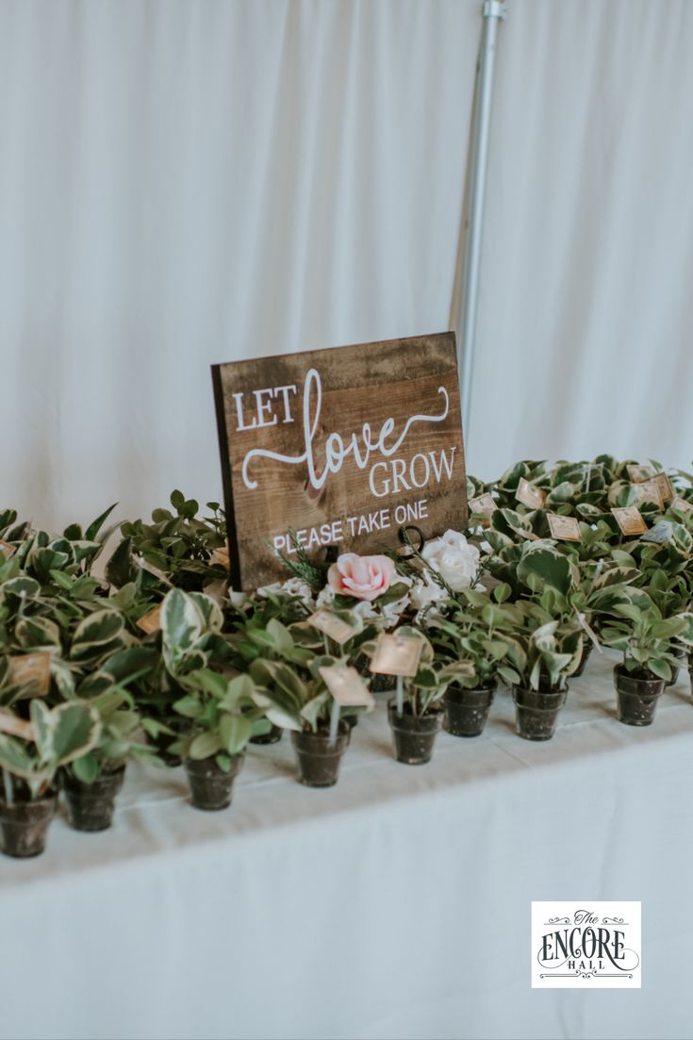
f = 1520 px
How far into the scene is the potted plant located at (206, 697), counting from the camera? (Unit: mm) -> 1465
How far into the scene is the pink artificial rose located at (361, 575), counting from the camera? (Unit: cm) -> 166.4
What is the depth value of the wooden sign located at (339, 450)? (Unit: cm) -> 180.8
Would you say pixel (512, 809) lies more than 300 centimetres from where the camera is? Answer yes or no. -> No.
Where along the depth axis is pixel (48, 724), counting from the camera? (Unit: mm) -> 1346
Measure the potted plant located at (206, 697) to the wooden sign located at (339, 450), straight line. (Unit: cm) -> 44.6
